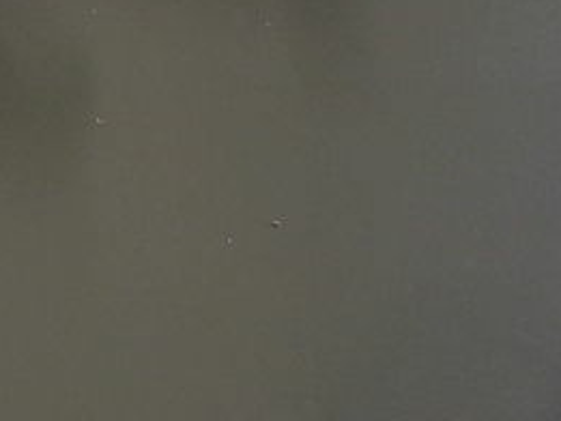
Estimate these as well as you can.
Pixel (x=263, y=95) lies at roughly 44.8 cm from the camera.
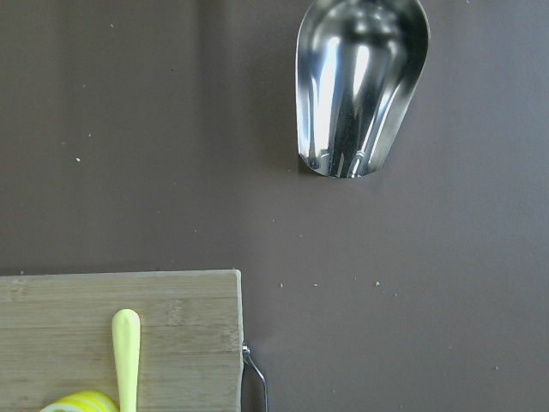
The metal scoop at (x=360, y=81) lies at roughly 31.3 cm from the camera.
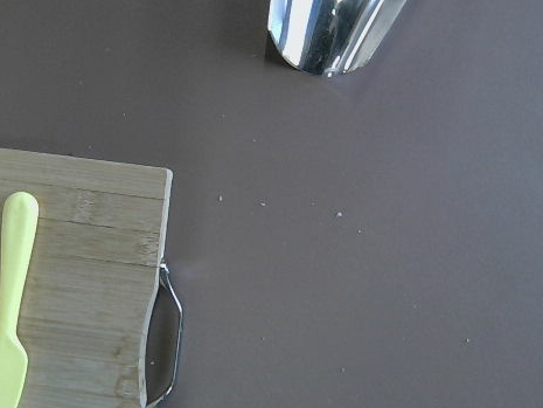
Pixel (x=359, y=359) lies at roughly 37.3 cm from the camera.
